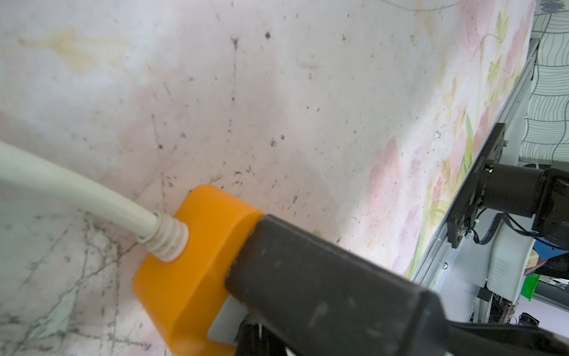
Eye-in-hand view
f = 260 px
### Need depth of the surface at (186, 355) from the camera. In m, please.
0.077

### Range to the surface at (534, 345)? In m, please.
0.150

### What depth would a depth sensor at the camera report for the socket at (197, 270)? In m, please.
0.078

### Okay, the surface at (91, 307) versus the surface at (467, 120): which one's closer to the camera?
surface at (91, 307)

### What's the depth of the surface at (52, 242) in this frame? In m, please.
0.070

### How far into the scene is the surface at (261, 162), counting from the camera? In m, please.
0.122

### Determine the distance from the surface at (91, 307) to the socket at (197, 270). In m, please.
0.040

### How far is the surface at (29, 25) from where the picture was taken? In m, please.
0.059

